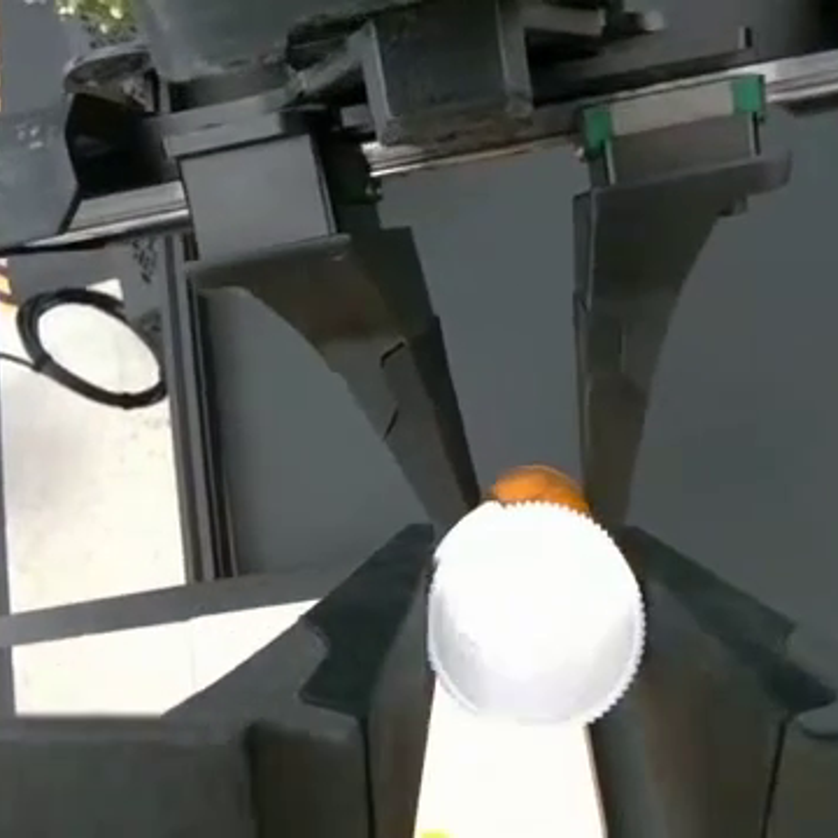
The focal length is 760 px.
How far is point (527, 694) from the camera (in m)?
0.084
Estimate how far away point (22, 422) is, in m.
1.638
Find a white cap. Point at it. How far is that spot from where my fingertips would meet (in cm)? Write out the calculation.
Where the fingertips would meet: pixel (535, 559), depth ≈ 11.0 cm
White cap: pixel (534, 601), depth ≈ 8.4 cm
Ahead = object depth − fingertip depth = 8.4 − 11.0 = -2.6 cm
Right of the fingertips ≈ -0.2 cm
Down from the fingertips ≈ 0.0 cm
Distance = √(ahead² + right² + down²) = √((-2.6)² + (-0.2)² + 0.0²) = 2.6 cm
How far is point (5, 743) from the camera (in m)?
0.036
